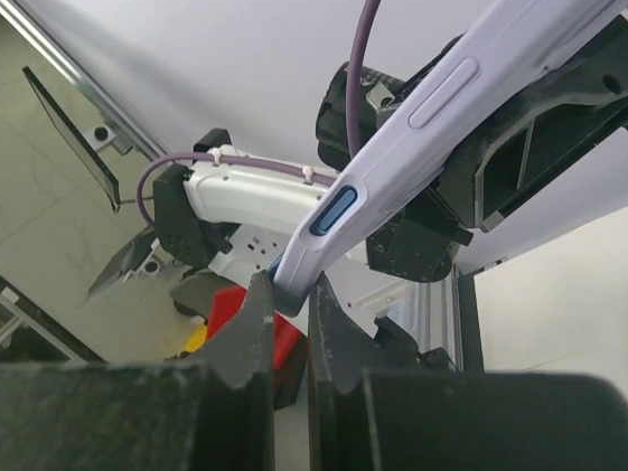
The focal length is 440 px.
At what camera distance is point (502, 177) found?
0.170 m

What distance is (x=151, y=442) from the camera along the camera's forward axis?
3.0cm

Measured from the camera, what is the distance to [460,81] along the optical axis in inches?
4.02

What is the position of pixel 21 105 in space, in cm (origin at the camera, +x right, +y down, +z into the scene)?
(-185.4, -82.4, 267.3)

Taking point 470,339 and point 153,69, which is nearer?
point 470,339

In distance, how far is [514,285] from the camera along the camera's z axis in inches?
24.63

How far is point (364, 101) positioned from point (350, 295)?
2.223 ft

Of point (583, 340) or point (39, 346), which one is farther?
point (39, 346)

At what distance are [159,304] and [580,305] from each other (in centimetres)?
269.3

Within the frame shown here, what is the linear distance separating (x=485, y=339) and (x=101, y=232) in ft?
8.536

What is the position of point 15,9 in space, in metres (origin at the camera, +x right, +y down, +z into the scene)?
(-0.495, -0.375, 0.696)

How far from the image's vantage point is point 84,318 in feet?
8.060

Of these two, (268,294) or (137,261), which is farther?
(137,261)

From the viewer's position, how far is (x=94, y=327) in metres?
2.485

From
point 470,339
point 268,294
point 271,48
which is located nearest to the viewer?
point 268,294

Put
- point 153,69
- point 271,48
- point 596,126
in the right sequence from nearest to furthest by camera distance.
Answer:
point 596,126
point 271,48
point 153,69

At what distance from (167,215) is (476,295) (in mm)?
478

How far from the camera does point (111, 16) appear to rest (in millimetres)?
683

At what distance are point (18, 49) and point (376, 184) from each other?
3.623 meters

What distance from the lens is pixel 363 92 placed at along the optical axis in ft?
0.837

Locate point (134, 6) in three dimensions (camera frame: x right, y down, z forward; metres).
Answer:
(-0.281, -0.360, 0.666)

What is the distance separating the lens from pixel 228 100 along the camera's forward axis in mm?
719

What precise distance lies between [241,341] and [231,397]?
4.7 cm
